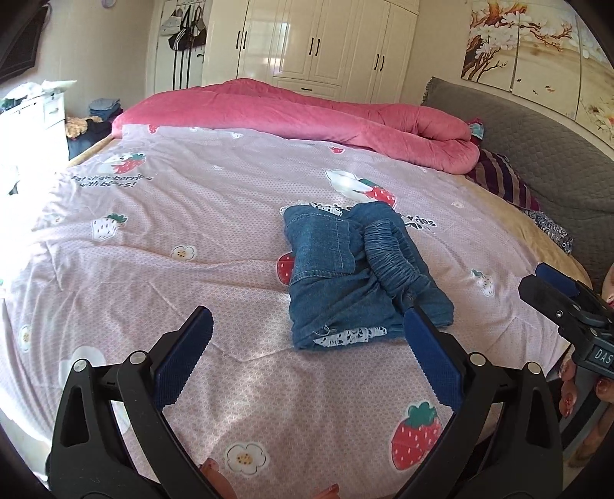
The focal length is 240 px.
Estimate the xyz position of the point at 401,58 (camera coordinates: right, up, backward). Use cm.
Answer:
(115.9, 226.6, -203.7)

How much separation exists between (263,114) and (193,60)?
277.9 cm

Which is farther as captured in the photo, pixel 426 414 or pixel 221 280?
pixel 221 280

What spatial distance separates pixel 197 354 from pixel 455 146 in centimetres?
125.6

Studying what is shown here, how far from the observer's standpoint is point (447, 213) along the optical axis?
467mm

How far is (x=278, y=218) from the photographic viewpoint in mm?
352

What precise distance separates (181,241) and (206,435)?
0.235 m

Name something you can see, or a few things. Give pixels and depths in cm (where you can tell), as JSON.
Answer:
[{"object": "grey headboard", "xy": [537, 141]}, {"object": "pink strawberry bedspread", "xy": [172, 214], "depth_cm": 31.9}, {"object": "blue denim pants", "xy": [356, 272], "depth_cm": 22.5}]

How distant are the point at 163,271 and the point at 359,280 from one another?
21.5cm

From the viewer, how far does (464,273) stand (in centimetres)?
31.9

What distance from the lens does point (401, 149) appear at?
74.7 cm

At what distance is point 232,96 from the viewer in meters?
0.692

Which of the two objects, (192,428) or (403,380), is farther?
(403,380)

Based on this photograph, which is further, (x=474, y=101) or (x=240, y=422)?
(x=474, y=101)

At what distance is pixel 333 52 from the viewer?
77.61 inches

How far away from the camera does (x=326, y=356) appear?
0.648 ft

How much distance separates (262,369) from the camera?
18.0 cm

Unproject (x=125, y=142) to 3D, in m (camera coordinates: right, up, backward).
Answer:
(-0.599, 0.337, -0.555)
